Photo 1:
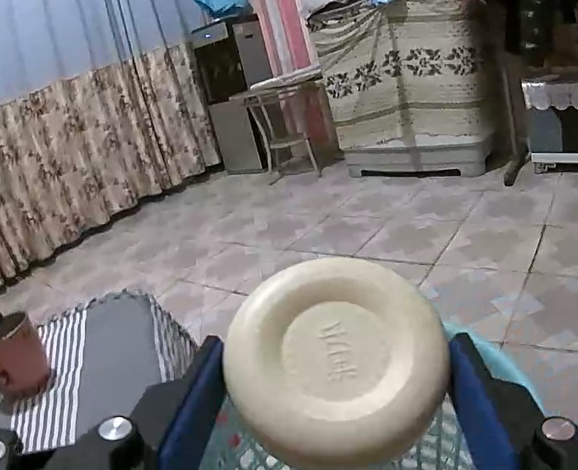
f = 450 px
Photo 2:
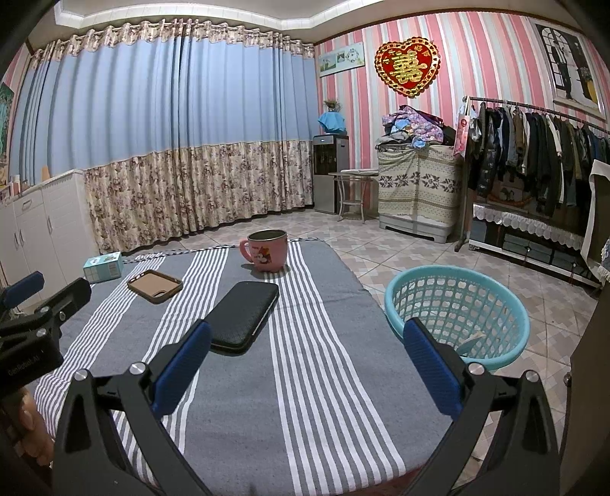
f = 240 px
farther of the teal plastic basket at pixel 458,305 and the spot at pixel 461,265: spot at pixel 461,265
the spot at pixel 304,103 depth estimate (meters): 2.7
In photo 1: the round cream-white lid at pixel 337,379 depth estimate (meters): 0.1
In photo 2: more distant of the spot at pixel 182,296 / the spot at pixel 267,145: spot at pixel 267,145
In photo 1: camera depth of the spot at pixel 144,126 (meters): 2.8
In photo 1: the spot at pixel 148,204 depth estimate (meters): 2.9
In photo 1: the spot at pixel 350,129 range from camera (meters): 2.2
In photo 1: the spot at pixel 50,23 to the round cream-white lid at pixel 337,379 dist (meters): 2.9
